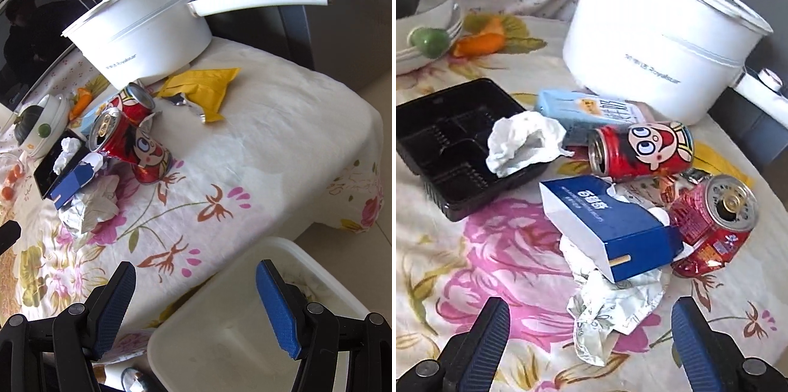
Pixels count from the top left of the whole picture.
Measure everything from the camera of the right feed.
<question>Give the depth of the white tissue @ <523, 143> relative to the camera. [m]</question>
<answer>Looks like 0.23 meters.</answer>
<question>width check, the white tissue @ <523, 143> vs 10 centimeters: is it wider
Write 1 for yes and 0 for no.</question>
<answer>0</answer>
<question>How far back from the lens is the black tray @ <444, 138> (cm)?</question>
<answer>Roughly 23 centimeters from the viewpoint.</answer>
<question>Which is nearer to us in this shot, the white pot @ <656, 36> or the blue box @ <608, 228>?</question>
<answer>The blue box, it seems.</answer>
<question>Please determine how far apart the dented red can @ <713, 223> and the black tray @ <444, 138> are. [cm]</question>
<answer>Close to 21 centimeters.</answer>
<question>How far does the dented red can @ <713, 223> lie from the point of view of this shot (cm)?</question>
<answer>Looks like 21 centimeters.</answer>
